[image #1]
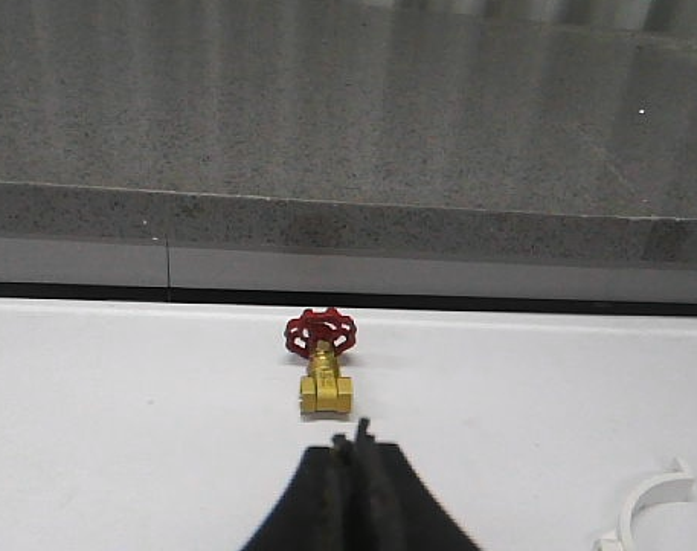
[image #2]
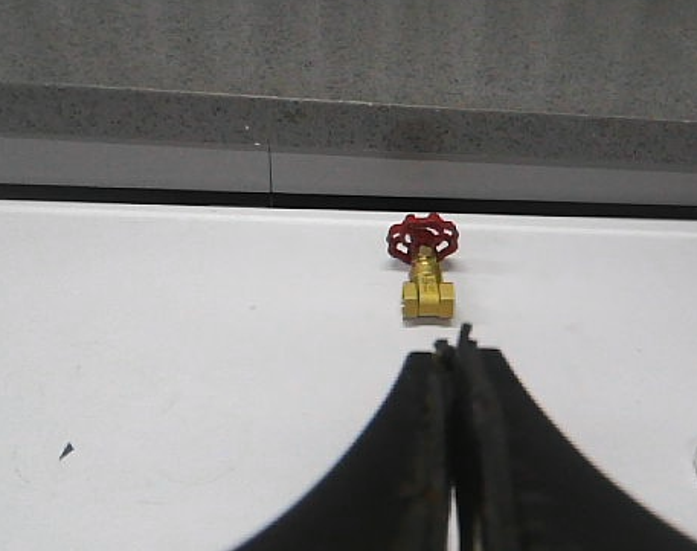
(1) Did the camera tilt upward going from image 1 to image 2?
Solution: No
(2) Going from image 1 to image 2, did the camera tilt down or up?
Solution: Down
